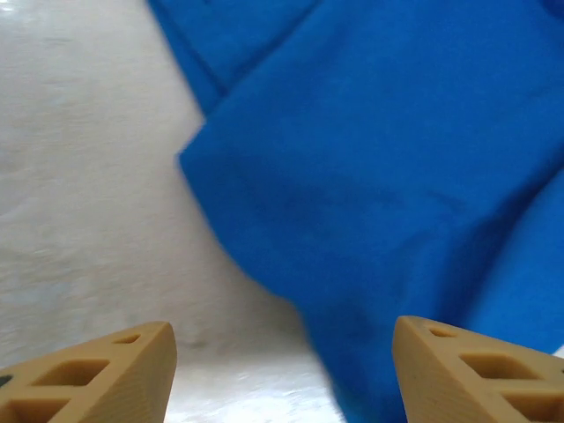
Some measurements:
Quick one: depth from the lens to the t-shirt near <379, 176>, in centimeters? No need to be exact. It's about 14cm away.
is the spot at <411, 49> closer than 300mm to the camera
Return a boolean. true
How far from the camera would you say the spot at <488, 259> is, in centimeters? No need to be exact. It's about 15cm away.
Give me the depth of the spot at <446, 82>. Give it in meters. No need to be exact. Somewhere near 0.15m.
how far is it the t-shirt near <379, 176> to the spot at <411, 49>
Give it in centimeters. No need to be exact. About 6cm apart.
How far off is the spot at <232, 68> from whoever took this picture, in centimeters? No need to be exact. Approximately 14cm.
